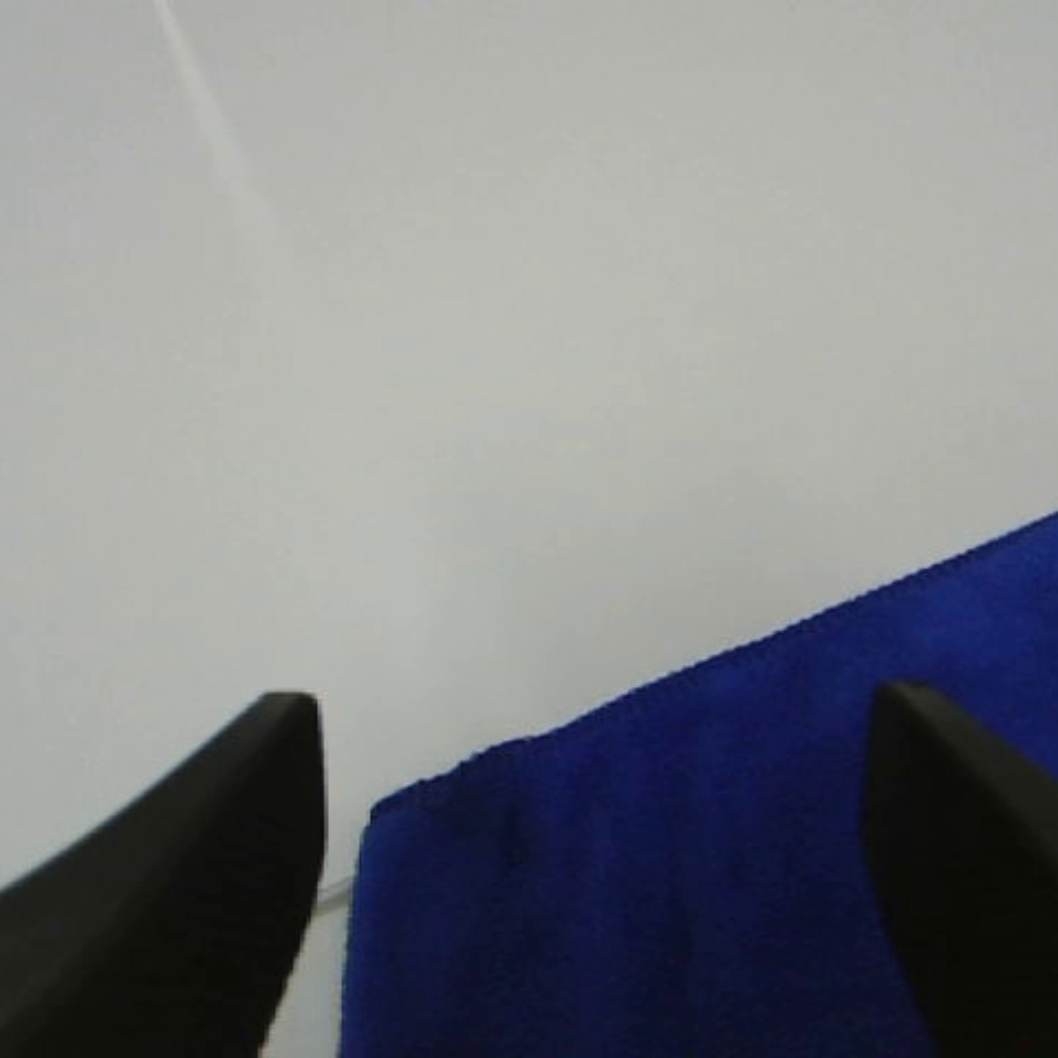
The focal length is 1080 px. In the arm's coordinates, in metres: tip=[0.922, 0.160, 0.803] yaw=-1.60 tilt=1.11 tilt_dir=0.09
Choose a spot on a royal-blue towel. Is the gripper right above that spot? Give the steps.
Royal-blue towel: pixel (633, 882)
Spot straight below the gripper: (677, 985)
Error right in the picture ~ -0.006 m
Error up in the picture ~ 0.017 m
Picture right, in the arm's axes = (cos(yaw), sin(yaw)) = (cos(-1.60), sin(-1.60)) = (-0.029, -1.000)
Picture up, in the arm's axes = (-sin(yaw), cos(yaw)) = (1.000, -0.029)
Move = error right * picture right + error up * picture up = -0.006 * (-0.029, -1.000) + 0.017 * (1.000, -0.029) = (0.017, 0.006) m
New position = tip + move = (0.922, 0.160) + (0.017, 0.006) = (0.939, 0.166) m
Distance to move = sqrt(0.017**2 + 0.006**2) = 0.018 m
Lined up (within 0.02 m)? 0.018 < 0.02, so yes
